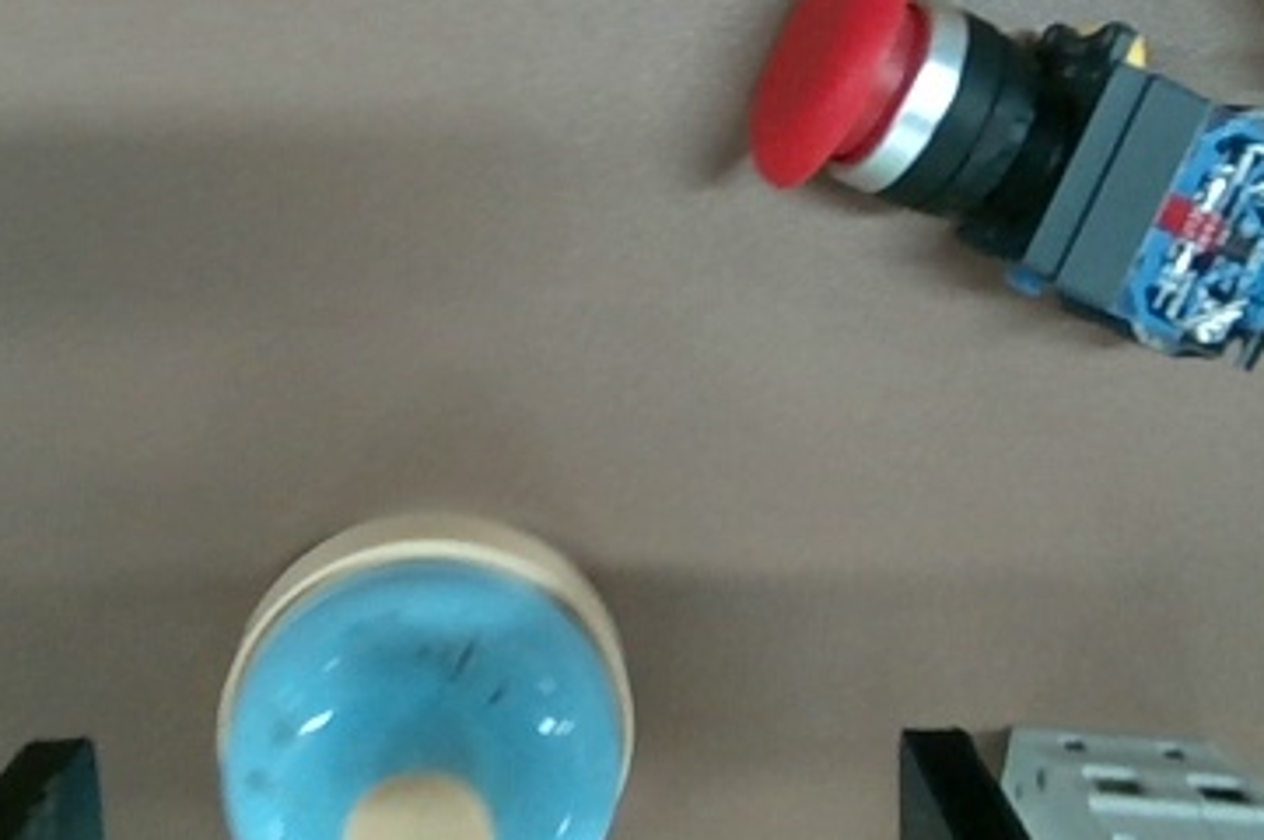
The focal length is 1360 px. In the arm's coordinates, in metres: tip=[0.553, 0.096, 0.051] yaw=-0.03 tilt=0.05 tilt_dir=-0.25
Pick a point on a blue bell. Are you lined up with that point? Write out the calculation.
Blue bell: pixel (421, 743)
Where the gripper would land: (500, 669)
Offset right in the image ≈ -0.011 m
Offset up in the image ≈ -0.008 m
Image right, in the arm's axes = (cos(yaw), sin(yaw)) = (cos(-0.03), sin(-0.03)) = (1.000, -0.030)
Image up, in the arm's axes = (-sin(yaw), cos(yaw)) = (0.030, 1.000)
Move = offset right × image right + offset up × image up = -0.011 × (1.000, -0.030) + (-0.008) × (0.030, 1.000) = (-0.011, -0.008) m
New position = tip + move = (0.553, 0.096) + (-0.011, -0.008) = (0.542, 0.088) m
Length of the move = √((-0.011)² + (-0.008)²) = 0.014 m
Lined up (within 0.02 m)? 0.014 < 0.02, so yes
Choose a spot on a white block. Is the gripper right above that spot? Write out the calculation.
White block: pixel (1188, 824)
Where the gripper would land: (500, 669)
Offset right in the image ≈ 0.101 m
Offset up in the image ≈ -0.029 m
Image right, in the arm's axes = (cos(yaw), sin(yaw)) = (cos(-0.03), sin(-0.03)) = (1.000, -0.030)
Image up, in the arm's axes = (-sin(yaw), cos(yaw)) = (0.030, 1.000)
Move = offset right × image right + offset up × image up = 0.101 × (1.000, -0.030) + (-0.029) × (0.030, 1.000) = (0.100, -0.032) m
New position = tip + move = (0.553, 0.096) + (0.100, -0.032) = (0.653, 0.064) m
Length of the move = √(0.100² + (-0.032)²) = 0.105 m
Lined up (within 0.02 m)? 0.105 ≥ 0.02, so no
